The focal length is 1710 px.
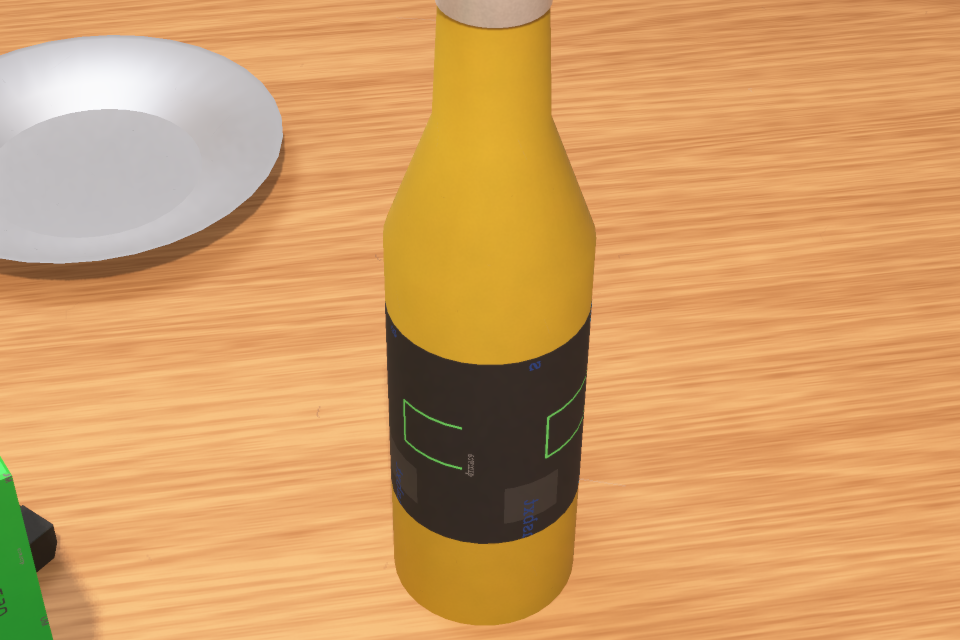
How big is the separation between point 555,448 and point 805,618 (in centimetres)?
11.2

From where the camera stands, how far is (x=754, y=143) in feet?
2.456

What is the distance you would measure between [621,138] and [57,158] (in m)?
0.244

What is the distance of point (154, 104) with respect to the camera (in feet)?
2.477

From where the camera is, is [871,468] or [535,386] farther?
[871,468]

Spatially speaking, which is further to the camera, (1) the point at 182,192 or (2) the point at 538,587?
(1) the point at 182,192

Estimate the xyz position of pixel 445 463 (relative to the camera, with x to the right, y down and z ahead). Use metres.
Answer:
(-0.010, 0.042, 0.502)

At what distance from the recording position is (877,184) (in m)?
0.727

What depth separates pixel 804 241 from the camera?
698 millimetres

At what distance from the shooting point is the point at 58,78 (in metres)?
0.759

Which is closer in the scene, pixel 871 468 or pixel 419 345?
pixel 419 345

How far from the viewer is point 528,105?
1.431 ft

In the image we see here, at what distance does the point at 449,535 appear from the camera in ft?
1.715

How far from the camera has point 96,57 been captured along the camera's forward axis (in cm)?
76.5

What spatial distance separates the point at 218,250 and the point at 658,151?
19.7 cm

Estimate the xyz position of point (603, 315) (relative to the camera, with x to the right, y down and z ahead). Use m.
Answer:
(0.048, -0.002, 0.662)

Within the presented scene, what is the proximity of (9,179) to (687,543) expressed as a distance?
0.331 metres

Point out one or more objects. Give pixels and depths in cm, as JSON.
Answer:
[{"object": "plate", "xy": [125, 145], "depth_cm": 73.6}]
